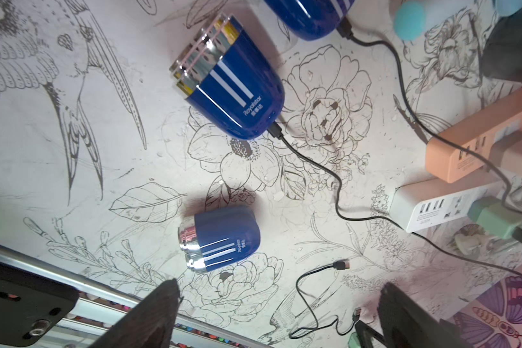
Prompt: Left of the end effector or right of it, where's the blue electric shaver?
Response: Left.

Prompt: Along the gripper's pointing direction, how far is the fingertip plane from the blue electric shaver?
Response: Approximately 7.9 cm.

